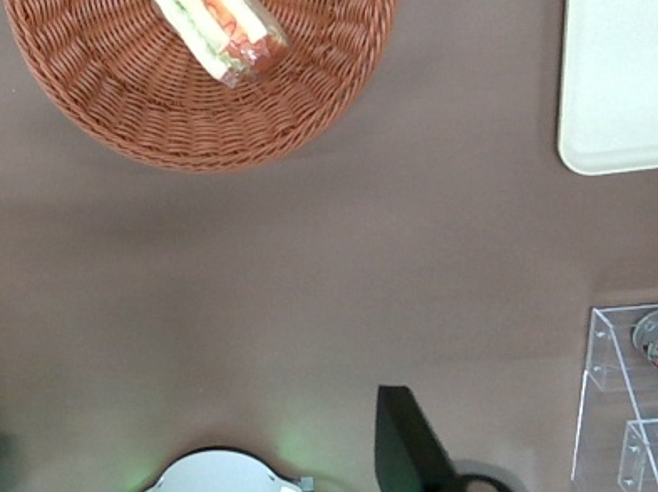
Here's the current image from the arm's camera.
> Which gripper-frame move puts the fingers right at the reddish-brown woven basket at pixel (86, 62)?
The fingertips need to go 11.1 cm left, 9.2 cm up and 39.1 cm forward.
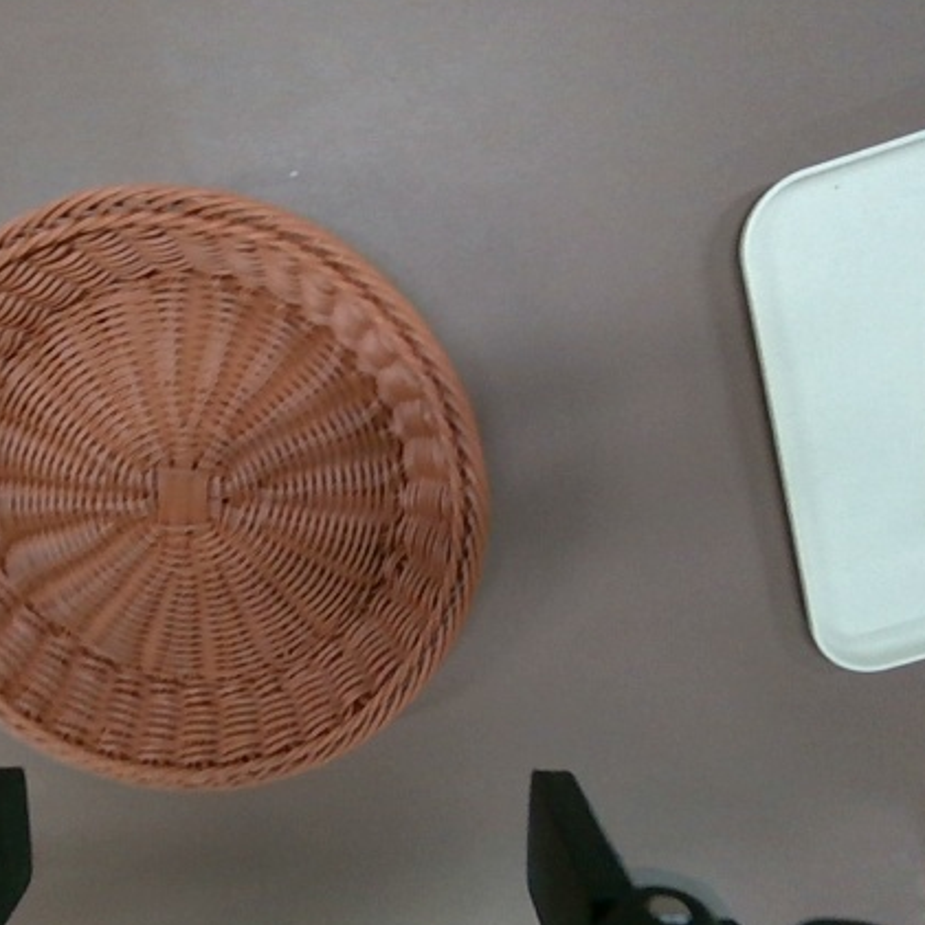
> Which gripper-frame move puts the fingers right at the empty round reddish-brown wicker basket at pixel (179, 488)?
The fingertips need to go 7.2 cm left, 1.8 cm up and 27.5 cm forward.
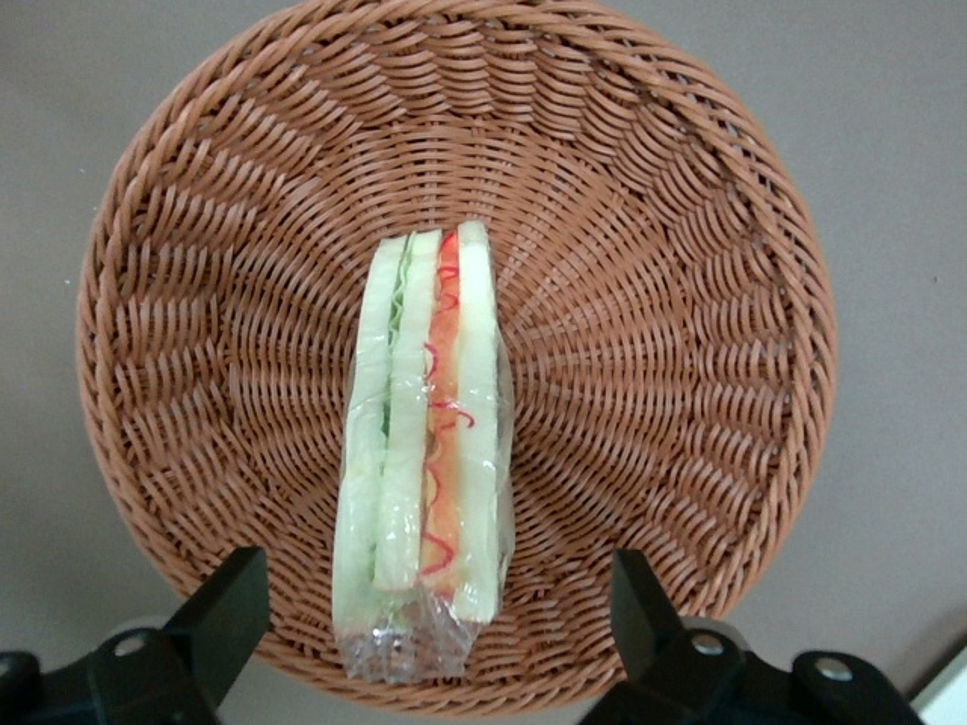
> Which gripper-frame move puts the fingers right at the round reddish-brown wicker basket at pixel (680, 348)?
The fingertips need to go 9.8 cm right, 4.6 cm up and 10.2 cm forward.
